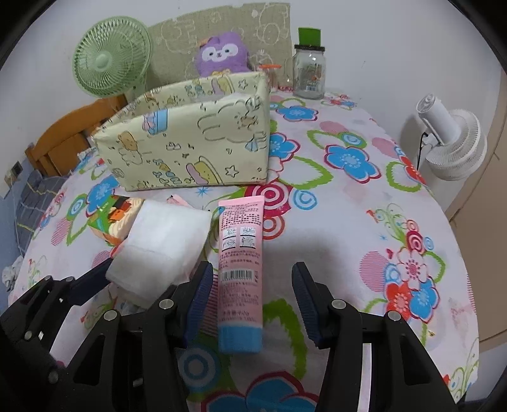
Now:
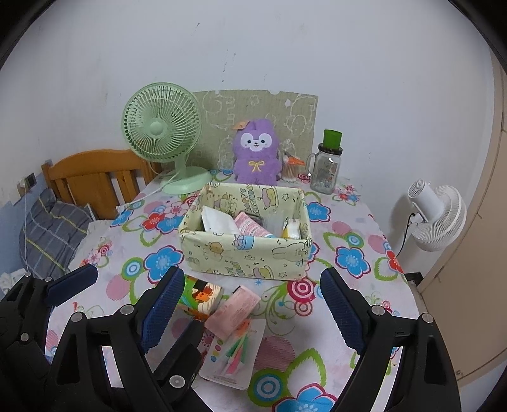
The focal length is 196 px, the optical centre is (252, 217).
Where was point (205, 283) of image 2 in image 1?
[127, 198]
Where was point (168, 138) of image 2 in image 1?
[115, 66]
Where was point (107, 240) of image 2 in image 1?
[64, 188]
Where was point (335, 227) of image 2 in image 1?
[323, 125]
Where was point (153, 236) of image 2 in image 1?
[102, 169]
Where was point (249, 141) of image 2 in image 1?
[211, 53]
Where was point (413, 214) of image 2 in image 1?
[426, 134]
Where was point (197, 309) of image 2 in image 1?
[109, 232]
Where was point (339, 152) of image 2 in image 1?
[321, 49]
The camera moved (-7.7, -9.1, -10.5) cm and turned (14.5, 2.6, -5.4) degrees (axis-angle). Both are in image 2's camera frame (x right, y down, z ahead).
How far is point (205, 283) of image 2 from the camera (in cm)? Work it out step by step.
Same point in image 1: (127, 198)
Lens distortion: too large to triangulate
Depth by eye ≈ 28.8 cm
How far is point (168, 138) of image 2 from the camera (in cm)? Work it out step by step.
Same point in image 1: (115, 66)
Lens distortion: too large to triangulate
Depth by eye ≈ 41.5 cm
